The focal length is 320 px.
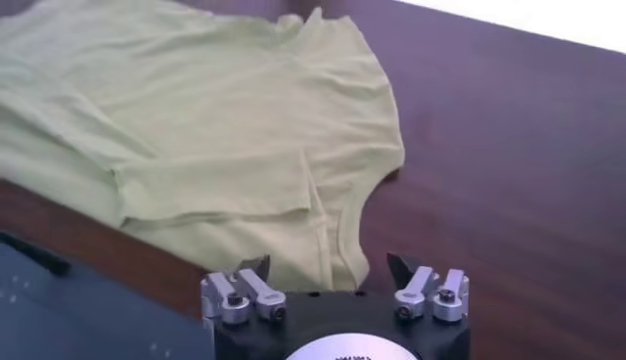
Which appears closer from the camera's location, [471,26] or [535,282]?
[535,282]

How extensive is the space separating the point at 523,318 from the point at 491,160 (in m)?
0.173

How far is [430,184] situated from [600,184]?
7.80 inches

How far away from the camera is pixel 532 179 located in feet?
1.187

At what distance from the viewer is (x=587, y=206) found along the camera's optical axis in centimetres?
34.7

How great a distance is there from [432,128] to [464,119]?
0.154 ft

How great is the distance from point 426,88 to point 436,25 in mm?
165

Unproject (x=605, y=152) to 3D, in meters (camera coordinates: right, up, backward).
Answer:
(0.359, 0.042, -0.394)

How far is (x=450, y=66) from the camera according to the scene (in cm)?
47.1

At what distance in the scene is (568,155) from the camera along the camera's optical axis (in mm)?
387

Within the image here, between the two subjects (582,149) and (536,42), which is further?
(536,42)

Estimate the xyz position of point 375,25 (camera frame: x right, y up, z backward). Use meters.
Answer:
(0.097, 0.260, -0.522)

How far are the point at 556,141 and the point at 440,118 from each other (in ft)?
0.475

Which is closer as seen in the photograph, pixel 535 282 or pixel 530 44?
pixel 535 282

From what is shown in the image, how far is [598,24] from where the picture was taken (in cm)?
66.1

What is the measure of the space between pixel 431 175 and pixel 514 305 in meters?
0.149

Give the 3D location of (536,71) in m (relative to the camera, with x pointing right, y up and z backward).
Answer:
(0.332, 0.172, -0.480)

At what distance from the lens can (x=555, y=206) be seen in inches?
13.56

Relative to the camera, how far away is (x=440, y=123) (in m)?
0.403

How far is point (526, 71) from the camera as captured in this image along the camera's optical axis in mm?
478

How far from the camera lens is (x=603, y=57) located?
1.703ft
